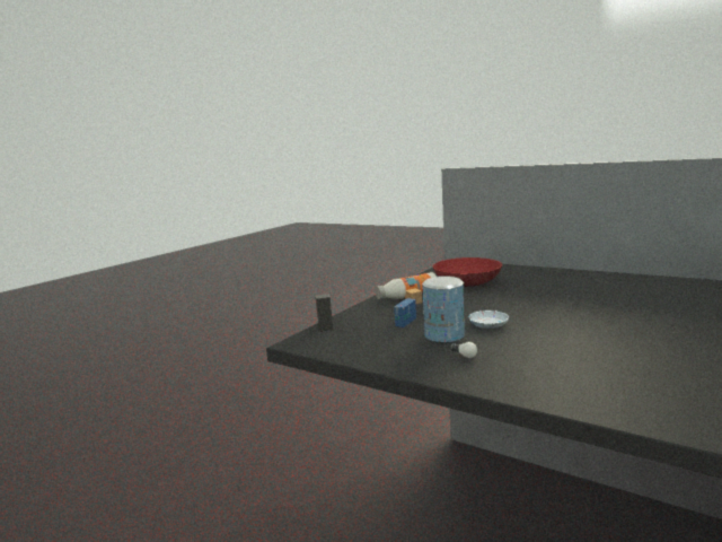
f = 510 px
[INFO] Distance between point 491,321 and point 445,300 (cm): 16
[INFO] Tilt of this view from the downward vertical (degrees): 76
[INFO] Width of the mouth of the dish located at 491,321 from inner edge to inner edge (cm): 7
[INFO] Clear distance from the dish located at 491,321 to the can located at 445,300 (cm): 3
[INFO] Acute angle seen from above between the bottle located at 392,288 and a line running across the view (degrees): 23
